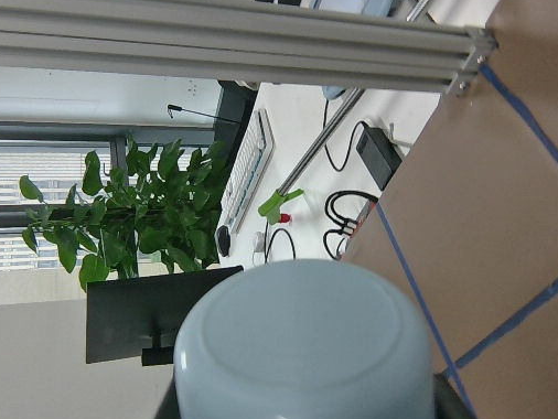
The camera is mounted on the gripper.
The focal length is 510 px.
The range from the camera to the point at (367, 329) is 111 millimetres.
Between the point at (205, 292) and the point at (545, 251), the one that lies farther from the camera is the point at (205, 292).
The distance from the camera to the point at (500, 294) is 509 millimetres.
